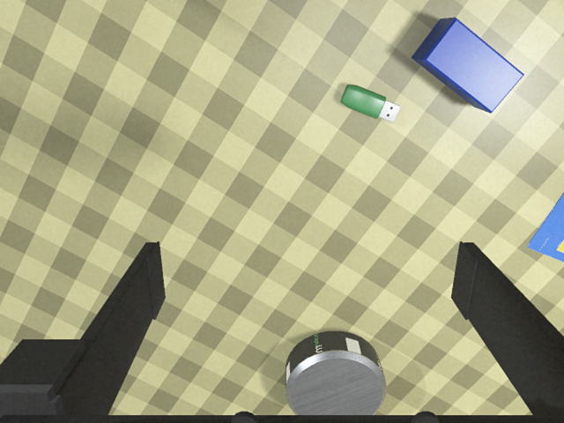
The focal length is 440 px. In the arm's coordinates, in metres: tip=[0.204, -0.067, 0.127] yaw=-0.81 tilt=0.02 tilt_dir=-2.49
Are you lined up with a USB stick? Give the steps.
USB stick: at (368, 103)
Spot straight below the gripper: (295, 150)
Error right in the picture ≈ 0.050 m
Error up in the picture ≈ 0.035 m
Picture right, in the arm's axes = (cos(yaw), sin(yaw)) = (cos(-0.81), sin(-0.81)) = (0.689, -0.724)
Picture up, in the arm's axes = (-sin(yaw), cos(yaw)) = (0.724, 0.689)
Move = error right × picture right + error up × picture up = 0.050 × (0.689, -0.724) + 0.035 × (0.724, 0.689) = (0.060, -0.012) m
New position = tip + move = (0.204, -0.067) + (0.060, -0.012) = (0.264, -0.079) m
Length of the move = √(0.060² + (-0.012)²) = 0.061 m
Lined up (within 0.02 m)? 0.061 ≥ 0.02, so no
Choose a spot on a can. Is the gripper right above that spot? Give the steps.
Can: at (334, 375)
Spot straight below the gripper: (295, 150)
Error right in the picture ≈ 0.033 m
Error up in the picture ≈ -0.180 m
Picture right, in the arm's axes = (cos(yaw), sin(yaw)) = (cos(-0.81), sin(-0.81)) = (0.689, -0.724)
Picture up, in the arm's axes = (-sin(yaw), cos(yaw)) = (0.724, 0.689)
Move = error right × picture right + error up × picture up = 0.033 × (0.689, -0.724) + (-0.180) × (0.724, 0.689) = (-0.108, -0.148) m
New position = tip + move = (0.204, -0.067) + (-0.108, -0.148) = (0.096, -0.215) m
Length of the move = √((-0.108)² + (-0.148)²) = 0.183 m
Lined up (within 0.02 m)? 0.183 ≥ 0.02, so no
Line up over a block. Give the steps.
Block: at (467, 64)
Spot straight below the gripper: (295, 150)
Error right in the picture ≈ 0.105 m
Error up in the picture ≈ 0.061 m
Picture right, in the arm's axes = (cos(yaw), sin(yaw)) = (cos(-0.81), sin(-0.81)) = (0.689, -0.724)
Picture up, in the arm's axes = (-sin(yaw), cos(yaw)) = (0.724, 0.689)
Move = error right × picture right + error up × picture up = 0.105 × (0.689, -0.724) + 0.061 × (0.724, 0.689) = (0.117, -0.034) m
New position = tip + move = (0.204, -0.067) + (0.117, -0.034) = (0.321, -0.101) m
Length of the move = √(0.117² + (-0.034)²) = 0.122 m
Lined up before moving (within 0.02 m)? 0.122 ≥ 0.02, so no
